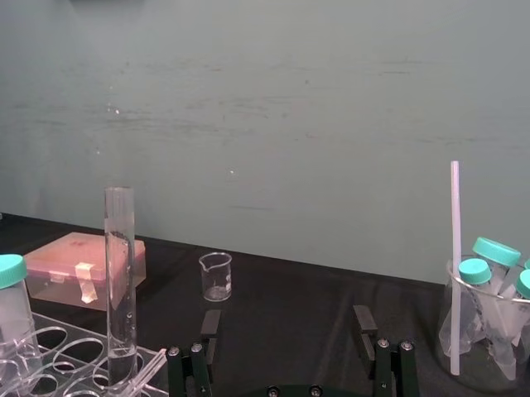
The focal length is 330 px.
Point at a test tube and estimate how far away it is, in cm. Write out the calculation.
Pixel: (120, 289)
Endpoints: (107, 290), (134, 289)
Apparent span = √((134 − 107)² + (290 − 289)²) = 27 px
True span ≈ 1.5 cm
Distance from the camera = focal length × true span ÷ apparent span = 330 × 1.5 ÷ 27 = 18.3 cm
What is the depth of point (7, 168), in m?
1.042
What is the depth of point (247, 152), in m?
0.768
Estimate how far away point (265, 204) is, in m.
0.794
